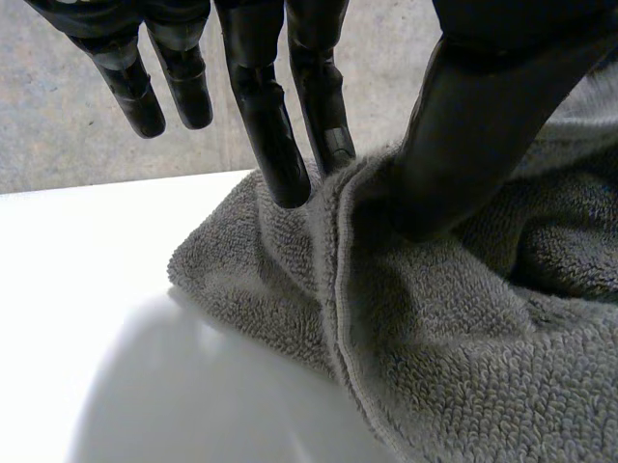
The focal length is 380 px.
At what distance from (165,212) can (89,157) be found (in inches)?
9.76

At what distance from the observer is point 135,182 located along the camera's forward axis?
0.636 m

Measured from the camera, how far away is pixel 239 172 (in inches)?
27.09

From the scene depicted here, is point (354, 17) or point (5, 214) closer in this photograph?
point (5, 214)

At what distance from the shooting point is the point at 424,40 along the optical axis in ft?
2.442

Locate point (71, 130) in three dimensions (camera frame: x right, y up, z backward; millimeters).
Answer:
(-379, 166, -599)

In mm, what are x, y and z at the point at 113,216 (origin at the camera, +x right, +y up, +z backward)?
(-244, 23, -467)

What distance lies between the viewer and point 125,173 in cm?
64.3

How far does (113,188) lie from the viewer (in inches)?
23.77

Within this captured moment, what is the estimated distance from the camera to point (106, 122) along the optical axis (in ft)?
2.005

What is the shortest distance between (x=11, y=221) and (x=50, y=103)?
0.223 m

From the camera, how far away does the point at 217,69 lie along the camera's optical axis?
64.1 cm

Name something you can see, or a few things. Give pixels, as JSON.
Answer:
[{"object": "towel", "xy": [435, 337]}]

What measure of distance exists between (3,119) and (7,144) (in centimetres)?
3.7

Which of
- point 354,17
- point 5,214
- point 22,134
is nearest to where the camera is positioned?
point 5,214

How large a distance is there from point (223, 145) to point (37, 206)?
301mm

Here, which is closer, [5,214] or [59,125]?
[5,214]

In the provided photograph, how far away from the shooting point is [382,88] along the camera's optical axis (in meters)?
0.746
